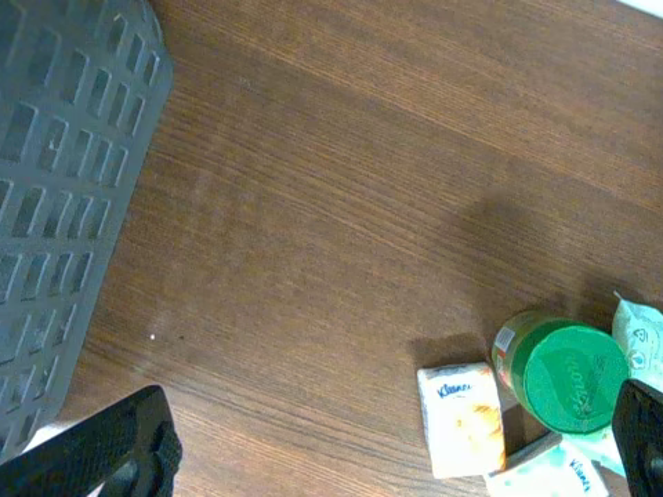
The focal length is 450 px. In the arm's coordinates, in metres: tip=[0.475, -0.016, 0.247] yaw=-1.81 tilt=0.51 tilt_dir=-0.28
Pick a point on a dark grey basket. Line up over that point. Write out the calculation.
Dark grey basket: pixel (61, 62)
Spot straight below the gripper: (385, 311)
Gap right in the image ≈ -0.162 m
Gap up in the image ≈ 0.130 m
Image right, in the arm's axes = (cos(yaw), sin(yaw)) = (cos(-1.81), sin(-1.81)) = (-0.237, -0.972)
Image up, in the arm's axes = (-sin(yaw), cos(yaw)) = (0.972, -0.237)
Move = gap right * image right + gap up * image up = -0.162 * (-0.237, -0.972) + 0.130 * (0.972, -0.237) = (0.165, 0.127) m
Goal = tip + move = (0.475, -0.016) + (0.165, 0.127) = (0.640, 0.111) m
Distance to move = sqrt(0.165^2 + 0.127^2) = 0.208 m
Lined up already (within 0.02 m)? 0.208 >= 0.02, so no
